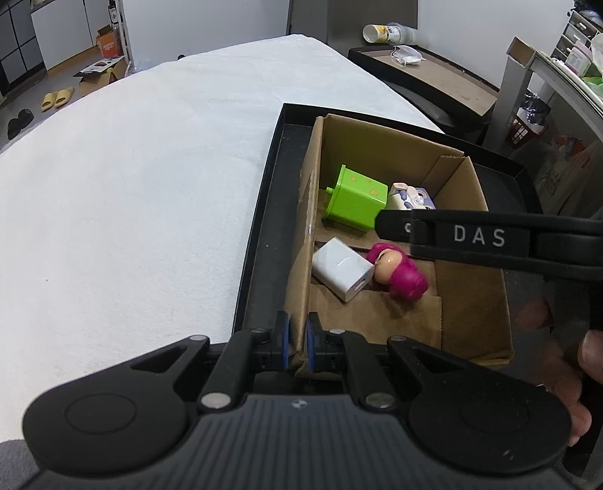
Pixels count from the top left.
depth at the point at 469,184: 21.4 centimeters
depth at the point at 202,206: 27.7 centimeters
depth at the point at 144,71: 42.3 centimeters
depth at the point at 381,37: 59.1 centimeters
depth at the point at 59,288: 21.3 centimeters
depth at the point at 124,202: 27.1 centimeters
